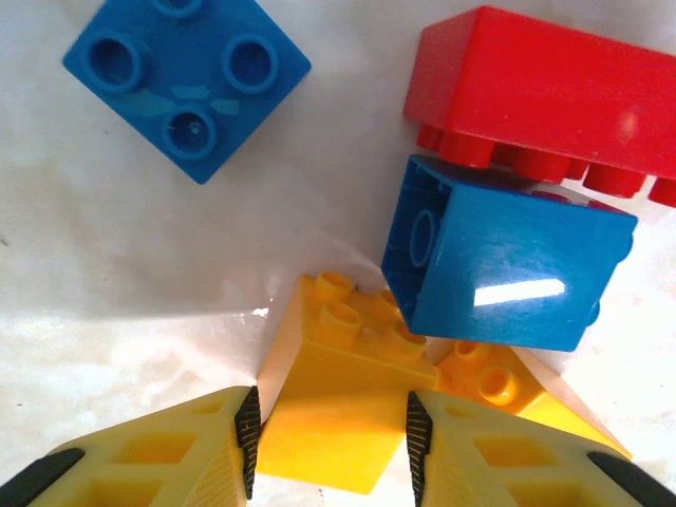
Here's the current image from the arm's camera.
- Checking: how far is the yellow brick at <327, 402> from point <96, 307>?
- ~0.068 meters
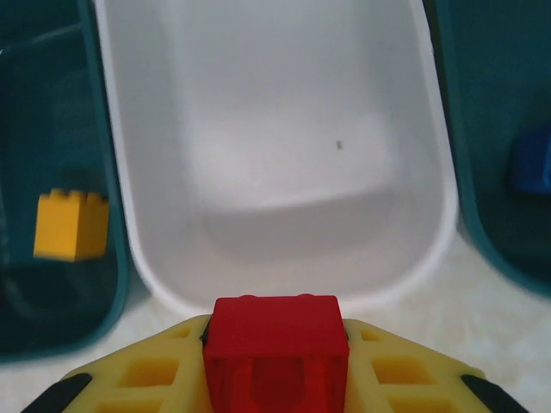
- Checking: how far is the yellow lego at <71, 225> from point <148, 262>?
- ~0.082 meters
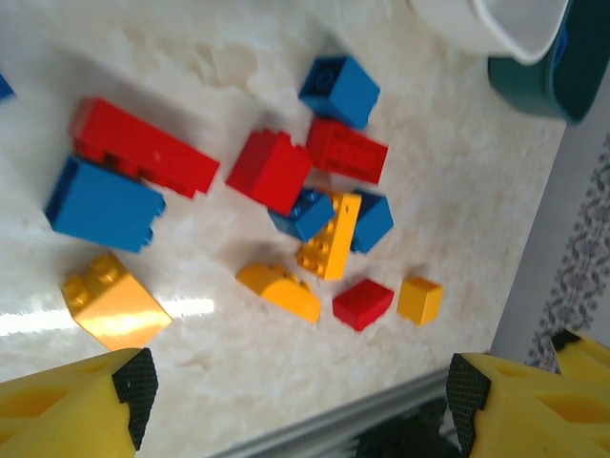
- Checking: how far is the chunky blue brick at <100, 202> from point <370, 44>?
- ~0.222 meters
